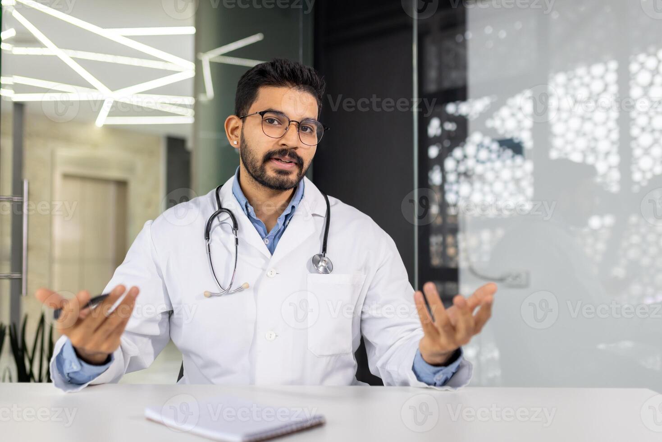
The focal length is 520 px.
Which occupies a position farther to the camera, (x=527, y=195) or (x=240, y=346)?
(x=527, y=195)

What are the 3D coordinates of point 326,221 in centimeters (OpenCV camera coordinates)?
(-1, 0, 166)

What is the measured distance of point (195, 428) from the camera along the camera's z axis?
872 millimetres

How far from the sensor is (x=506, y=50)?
104 inches

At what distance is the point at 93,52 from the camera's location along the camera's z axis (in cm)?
260

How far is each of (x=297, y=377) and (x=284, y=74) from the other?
0.99m

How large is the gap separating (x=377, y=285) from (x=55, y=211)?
2.33m

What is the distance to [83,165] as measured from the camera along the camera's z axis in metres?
4.20

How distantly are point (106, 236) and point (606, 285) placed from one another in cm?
310

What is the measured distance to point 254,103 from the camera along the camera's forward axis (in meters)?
1.78

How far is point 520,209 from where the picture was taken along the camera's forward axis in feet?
8.45

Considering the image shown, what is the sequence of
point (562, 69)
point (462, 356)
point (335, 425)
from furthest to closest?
point (562, 69) → point (462, 356) → point (335, 425)

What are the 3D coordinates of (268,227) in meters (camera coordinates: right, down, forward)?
(-0.21, 0.02, 1.75)

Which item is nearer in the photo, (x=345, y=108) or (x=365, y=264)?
(x=365, y=264)

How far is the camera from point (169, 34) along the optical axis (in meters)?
2.74

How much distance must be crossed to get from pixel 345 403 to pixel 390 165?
1918 millimetres

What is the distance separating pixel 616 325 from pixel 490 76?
1.34m

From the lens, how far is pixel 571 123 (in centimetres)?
250

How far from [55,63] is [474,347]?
250cm

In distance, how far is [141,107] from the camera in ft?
8.87

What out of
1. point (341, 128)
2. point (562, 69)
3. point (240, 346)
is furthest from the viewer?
point (341, 128)

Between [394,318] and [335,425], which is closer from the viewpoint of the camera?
[335,425]

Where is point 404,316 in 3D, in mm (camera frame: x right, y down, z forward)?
(219, 282, 1548)
